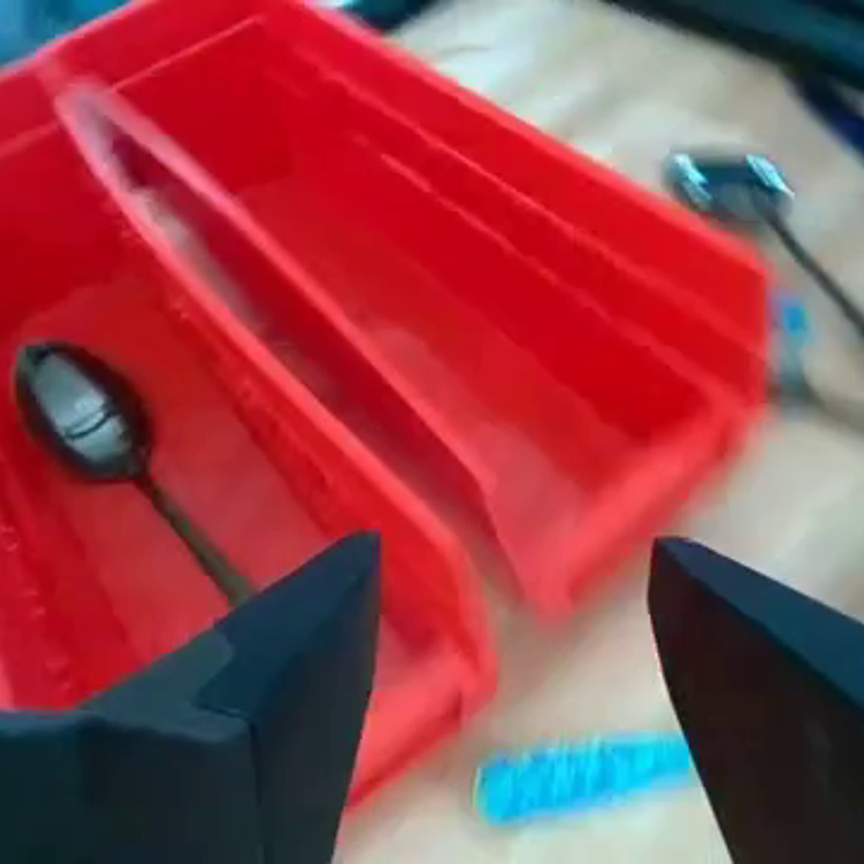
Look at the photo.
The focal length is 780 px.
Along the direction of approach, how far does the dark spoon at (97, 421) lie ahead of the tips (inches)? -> 7.5
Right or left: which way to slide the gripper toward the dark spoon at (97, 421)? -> left
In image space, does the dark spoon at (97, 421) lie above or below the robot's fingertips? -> above
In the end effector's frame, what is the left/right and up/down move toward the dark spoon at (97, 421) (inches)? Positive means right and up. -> (-5.5, -1.6)
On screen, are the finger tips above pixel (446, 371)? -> no
